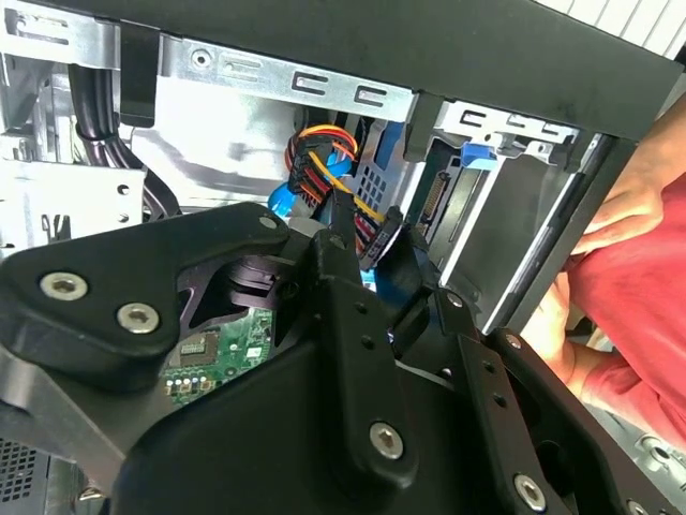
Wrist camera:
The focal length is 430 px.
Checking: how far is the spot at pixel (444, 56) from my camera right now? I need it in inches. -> Depth: 5.6 inches.
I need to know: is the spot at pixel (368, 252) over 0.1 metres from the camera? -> Yes
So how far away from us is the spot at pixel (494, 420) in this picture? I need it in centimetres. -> About 7.7 centimetres from the camera.
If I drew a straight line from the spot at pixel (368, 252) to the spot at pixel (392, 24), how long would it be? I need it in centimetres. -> Best guess: 7.4 centimetres.
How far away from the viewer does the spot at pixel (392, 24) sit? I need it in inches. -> Its depth is about 5.1 inches.
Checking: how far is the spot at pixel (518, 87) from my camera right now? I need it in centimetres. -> It's 15.9 centimetres away.
